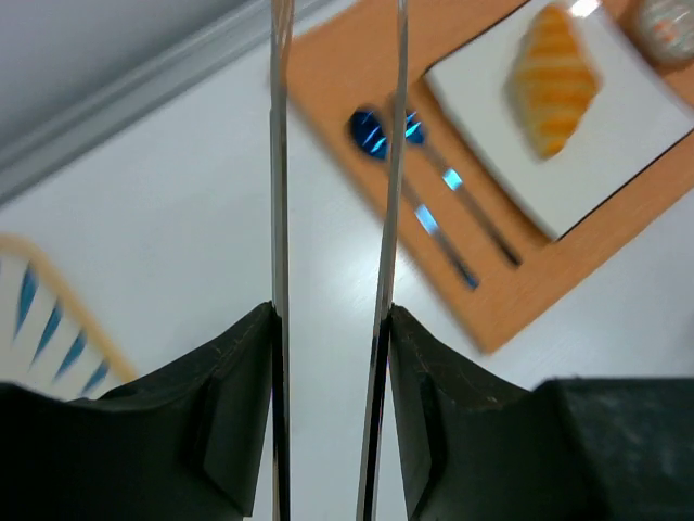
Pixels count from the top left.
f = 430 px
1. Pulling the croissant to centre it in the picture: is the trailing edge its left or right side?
Right
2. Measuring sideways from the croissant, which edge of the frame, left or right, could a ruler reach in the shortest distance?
Right
